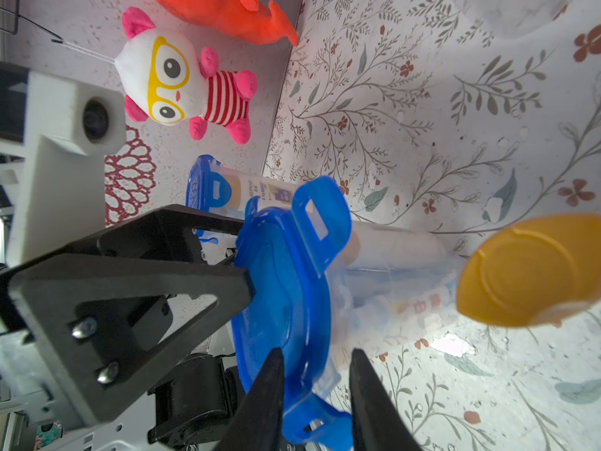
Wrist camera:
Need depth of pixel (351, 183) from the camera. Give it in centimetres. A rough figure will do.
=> Approximately 29 cm.
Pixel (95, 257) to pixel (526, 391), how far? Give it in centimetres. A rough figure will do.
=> Approximately 24 cm.
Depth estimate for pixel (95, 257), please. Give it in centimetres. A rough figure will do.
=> Approximately 11 cm.
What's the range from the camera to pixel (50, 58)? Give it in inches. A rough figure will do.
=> Approximately 14 in.
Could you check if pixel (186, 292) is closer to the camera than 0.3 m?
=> Yes.
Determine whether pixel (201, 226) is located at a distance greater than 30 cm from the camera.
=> No.
